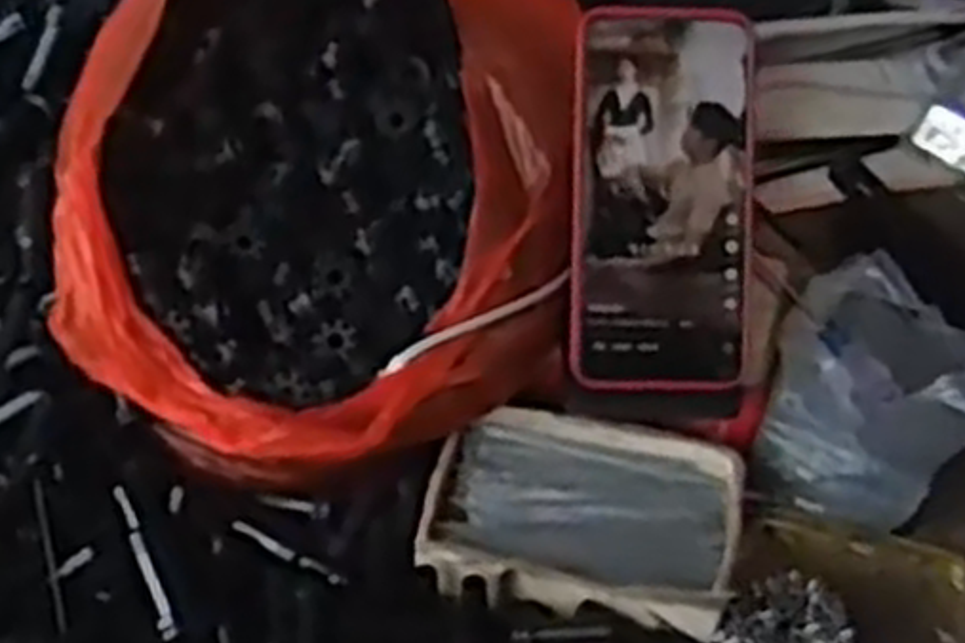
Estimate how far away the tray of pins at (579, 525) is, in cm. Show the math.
Endpoints: (427, 488), (739, 548)
Physical size ≈ 13.3 cm
Size in pixels = √((739 - 427)² + (548 - 488)²) = 318 px
Focal length ≈ 1390 px
Depth = focal length × physical size / size in pixels = 1390 × 13.3 / 318 = 58.1 cm
